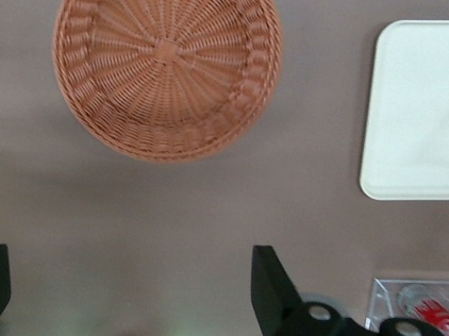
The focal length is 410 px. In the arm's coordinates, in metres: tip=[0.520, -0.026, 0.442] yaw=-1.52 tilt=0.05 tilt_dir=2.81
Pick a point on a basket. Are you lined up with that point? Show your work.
Basket: pixel (167, 44)
Spot straight below the gripper: (159, 92)
Error right in the image ≈ 0.011 m
Error up in the image ≈ 0.068 m
Image right, in the arm's axes = (cos(yaw), sin(yaw)) = (cos(-1.52), sin(-1.52)) = (0.051, -0.999)
Image up, in the arm's axes = (-sin(yaw), cos(yaw)) = (0.999, 0.051)
Move = error right × image right + error up × image up = 0.011 × (0.051, -0.999) + 0.068 × (0.999, 0.051) = (0.068, -0.008) m
Goal = tip + move = (0.520, -0.026) + (0.068, -0.008) = (0.588, -0.034) m
Length of the move = √(0.068² + (-0.008)²) = 0.068 m
Lined up (within 0.02 m)? 0.068 ≥ 0.02, so no
